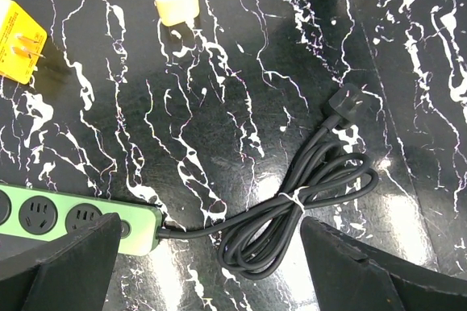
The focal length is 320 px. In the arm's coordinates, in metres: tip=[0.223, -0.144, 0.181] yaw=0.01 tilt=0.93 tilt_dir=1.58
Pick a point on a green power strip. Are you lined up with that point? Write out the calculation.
Green power strip: at (142, 221)
Going straight down, the gripper lands at: (212, 213)
Error right in the picture ≈ -0.066 m
Error up in the picture ≈ -0.007 m
Picture right, in the arm's axes = (cos(yaw), sin(yaw)) = (cos(0.01), sin(0.01)) = (1.000, 0.010)
Picture up, in the arm's axes = (-sin(yaw), cos(yaw)) = (-0.010, 1.000)
Move = error right * picture right + error up * picture up = -0.066 * (1.000, 0.010) + (-0.007) * (-0.010, 1.000) = (-0.066, -0.008) m
New position = tip + move = (0.223, -0.144) + (-0.066, -0.008) = (0.157, -0.152) m
Distance to move = sqrt((-0.066)^2 + (-0.008)^2) = 0.066 m
Lined up (within 0.02 m)? 0.066 >= 0.02, so no
